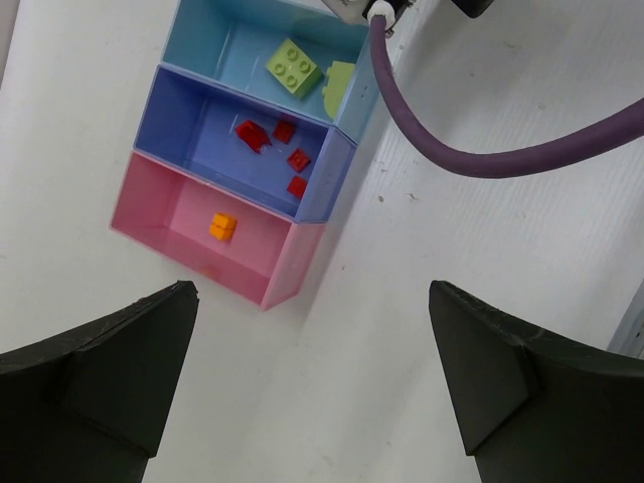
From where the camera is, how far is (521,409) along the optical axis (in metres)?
0.081

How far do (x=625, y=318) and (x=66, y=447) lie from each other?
0.354 metres

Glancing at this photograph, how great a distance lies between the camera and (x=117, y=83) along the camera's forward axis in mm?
424

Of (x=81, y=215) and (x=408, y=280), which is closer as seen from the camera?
(x=408, y=280)

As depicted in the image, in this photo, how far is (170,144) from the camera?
1.206ft

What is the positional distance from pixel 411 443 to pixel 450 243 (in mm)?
181

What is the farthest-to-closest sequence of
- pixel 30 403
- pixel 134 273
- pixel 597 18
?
pixel 134 273
pixel 597 18
pixel 30 403

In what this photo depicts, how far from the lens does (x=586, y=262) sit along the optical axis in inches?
11.82

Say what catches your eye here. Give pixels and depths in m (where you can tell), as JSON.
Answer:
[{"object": "orange lego", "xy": [222, 225], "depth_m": 0.371}, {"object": "yellow-green lego", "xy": [293, 68], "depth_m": 0.338}, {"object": "purple cable", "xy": [475, 164]}]

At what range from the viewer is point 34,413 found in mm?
69

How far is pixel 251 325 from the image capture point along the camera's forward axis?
39.0 centimetres

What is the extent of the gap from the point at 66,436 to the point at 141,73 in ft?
1.401

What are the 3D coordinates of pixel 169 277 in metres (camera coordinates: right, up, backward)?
(-0.165, -0.032, -0.417)

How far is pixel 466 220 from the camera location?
1.066 feet

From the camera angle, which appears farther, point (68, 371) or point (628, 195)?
point (628, 195)

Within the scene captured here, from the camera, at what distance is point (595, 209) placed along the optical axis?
0.972 feet

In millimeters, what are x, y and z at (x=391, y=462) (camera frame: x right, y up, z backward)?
(61, -195, -354)

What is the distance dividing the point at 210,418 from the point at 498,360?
0.388 m
